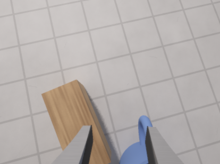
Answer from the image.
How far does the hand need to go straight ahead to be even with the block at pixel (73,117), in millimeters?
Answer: 56 millimeters more.
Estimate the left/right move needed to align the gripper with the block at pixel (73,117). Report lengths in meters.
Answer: Maybe 0.052 meters left.
